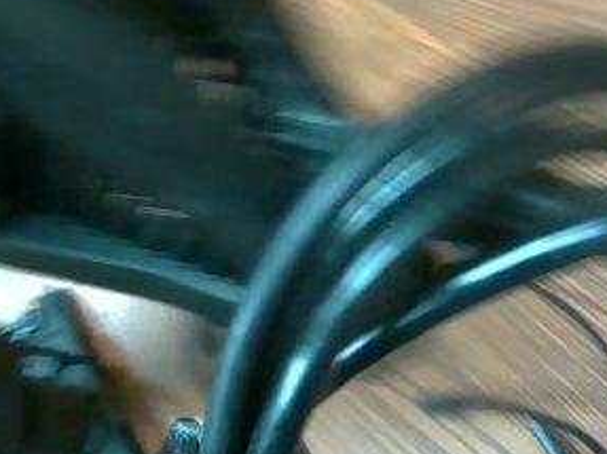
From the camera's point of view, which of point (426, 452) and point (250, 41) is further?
point (426, 452)

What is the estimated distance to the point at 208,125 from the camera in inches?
2.95

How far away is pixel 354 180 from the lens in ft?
0.25

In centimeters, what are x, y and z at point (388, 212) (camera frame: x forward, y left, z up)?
(7.7, -0.9, 0.2)

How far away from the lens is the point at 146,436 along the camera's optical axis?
50.2 cm

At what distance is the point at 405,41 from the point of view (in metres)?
0.52

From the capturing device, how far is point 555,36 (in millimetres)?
453

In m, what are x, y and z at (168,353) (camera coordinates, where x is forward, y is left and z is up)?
(0.523, 0.104, -0.097)

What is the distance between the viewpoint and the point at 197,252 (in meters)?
0.10

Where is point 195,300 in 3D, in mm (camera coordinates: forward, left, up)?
(98, 16, -11)

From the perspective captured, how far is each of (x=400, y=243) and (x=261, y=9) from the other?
3.5 centimetres

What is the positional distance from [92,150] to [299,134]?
0.03m

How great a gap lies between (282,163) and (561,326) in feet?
1.11

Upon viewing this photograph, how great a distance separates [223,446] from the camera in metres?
0.08

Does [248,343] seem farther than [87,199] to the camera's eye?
No

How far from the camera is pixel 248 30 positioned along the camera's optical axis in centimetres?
8.4

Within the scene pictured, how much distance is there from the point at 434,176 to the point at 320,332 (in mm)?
21

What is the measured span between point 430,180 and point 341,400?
37.4cm

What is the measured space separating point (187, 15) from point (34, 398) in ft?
1.38

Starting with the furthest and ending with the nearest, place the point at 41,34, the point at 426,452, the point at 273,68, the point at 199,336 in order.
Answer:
the point at 199,336
the point at 426,452
the point at 273,68
the point at 41,34

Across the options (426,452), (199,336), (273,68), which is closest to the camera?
(273,68)

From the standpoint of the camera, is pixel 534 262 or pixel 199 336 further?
pixel 199 336

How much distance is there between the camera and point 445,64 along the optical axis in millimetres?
490
